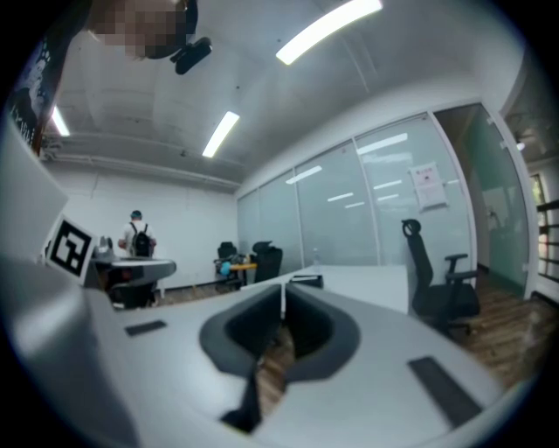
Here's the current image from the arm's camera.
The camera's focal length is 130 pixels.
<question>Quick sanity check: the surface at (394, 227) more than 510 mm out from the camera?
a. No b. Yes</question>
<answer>b</answer>
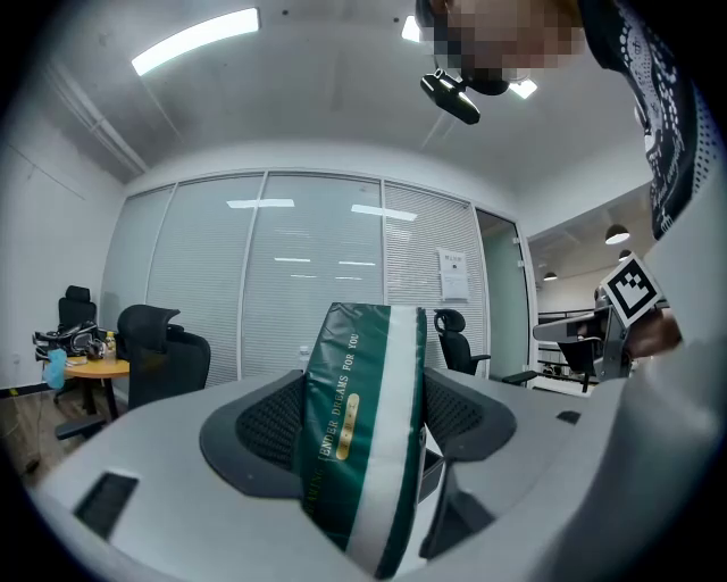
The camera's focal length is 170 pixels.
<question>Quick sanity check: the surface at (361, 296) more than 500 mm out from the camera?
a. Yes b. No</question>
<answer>a</answer>
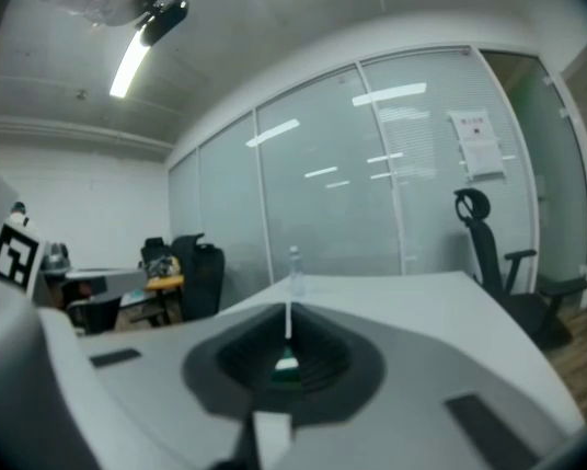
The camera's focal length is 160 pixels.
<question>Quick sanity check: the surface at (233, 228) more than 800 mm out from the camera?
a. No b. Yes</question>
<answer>b</answer>
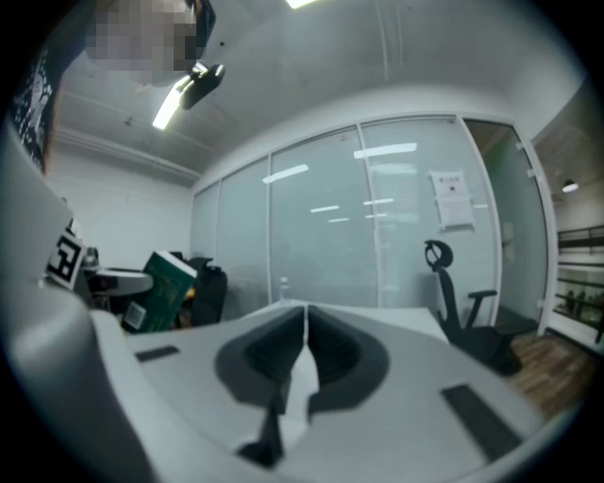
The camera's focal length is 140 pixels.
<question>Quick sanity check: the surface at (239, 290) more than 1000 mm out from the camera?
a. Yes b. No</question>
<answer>a</answer>
